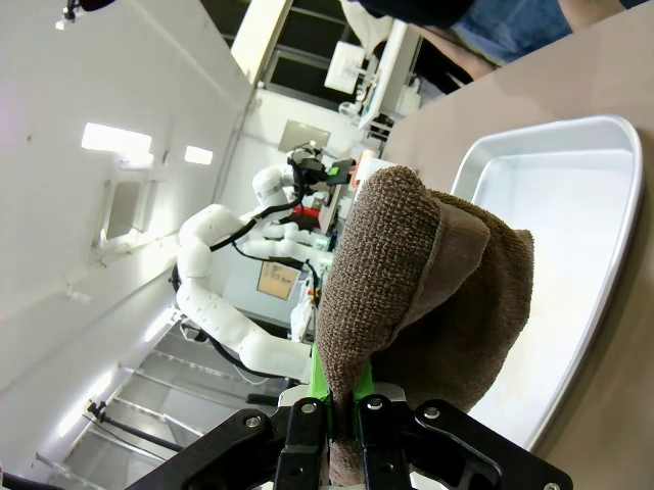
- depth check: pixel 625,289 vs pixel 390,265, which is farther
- pixel 625,289
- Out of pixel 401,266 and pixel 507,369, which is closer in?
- pixel 401,266
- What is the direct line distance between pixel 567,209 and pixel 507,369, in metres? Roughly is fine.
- 0.16m
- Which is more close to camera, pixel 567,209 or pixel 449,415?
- pixel 449,415
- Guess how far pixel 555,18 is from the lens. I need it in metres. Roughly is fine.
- 0.40m
